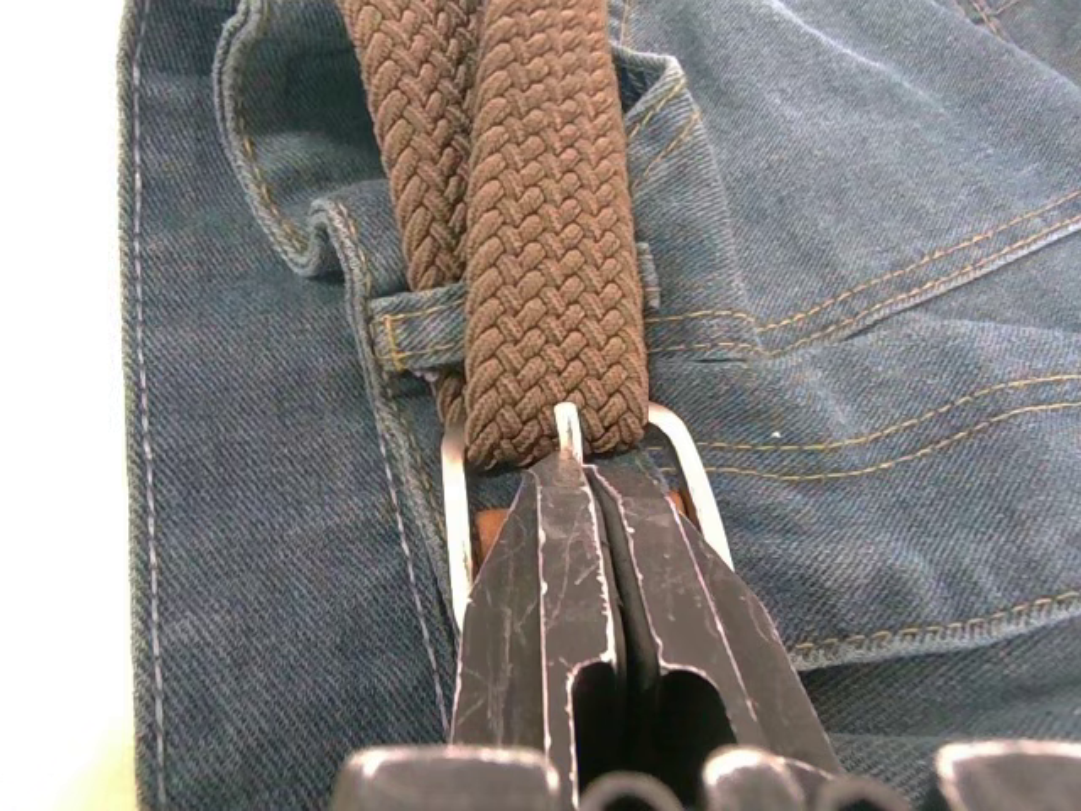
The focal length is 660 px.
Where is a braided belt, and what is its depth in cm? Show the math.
Pixel: (494, 100)
Edge pixels: (402, 236), (629, 204)
Size in pixels = √((629 − 402)² + (236 − 204)²) = 229 px
Real size ≈ 3.7 cm
Distance from the camera = focal length × real size ÷ size in pixels = 660 × 3.7 ÷ 229 = 10.7 cm
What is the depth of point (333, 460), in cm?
10.9
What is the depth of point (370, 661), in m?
0.095
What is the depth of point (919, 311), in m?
0.131
